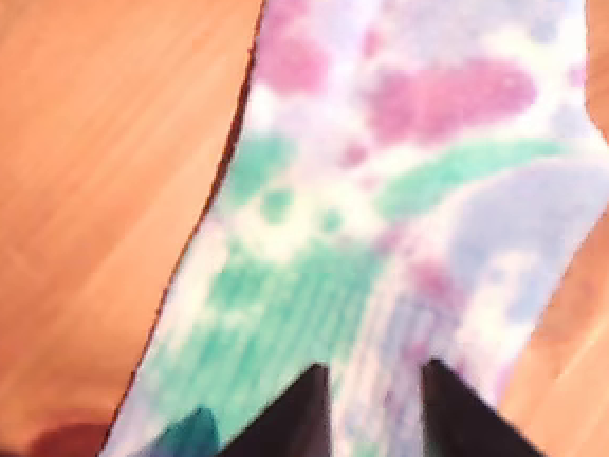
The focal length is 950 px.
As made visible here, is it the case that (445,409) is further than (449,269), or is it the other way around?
(449,269)

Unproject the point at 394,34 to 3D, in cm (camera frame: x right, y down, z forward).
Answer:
(2.0, -4.3, 21.0)

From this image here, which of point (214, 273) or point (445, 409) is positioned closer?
point (445, 409)

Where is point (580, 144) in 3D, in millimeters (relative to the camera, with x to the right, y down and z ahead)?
(59, -18, 203)

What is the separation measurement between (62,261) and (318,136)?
5.9cm

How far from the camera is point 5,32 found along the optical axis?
20.7cm

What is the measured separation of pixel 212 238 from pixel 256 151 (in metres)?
0.020

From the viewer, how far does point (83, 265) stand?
0.202 metres

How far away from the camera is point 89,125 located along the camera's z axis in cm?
20.6

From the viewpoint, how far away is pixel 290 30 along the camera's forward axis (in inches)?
8.13

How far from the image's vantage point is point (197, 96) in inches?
8.26

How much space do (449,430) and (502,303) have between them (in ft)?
0.239

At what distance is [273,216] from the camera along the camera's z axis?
0.200 metres

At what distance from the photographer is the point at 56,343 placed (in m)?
0.199

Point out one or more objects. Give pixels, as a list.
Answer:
- tie-dye sock [434, 45]

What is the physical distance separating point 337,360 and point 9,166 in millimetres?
80

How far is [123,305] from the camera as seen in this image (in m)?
0.202
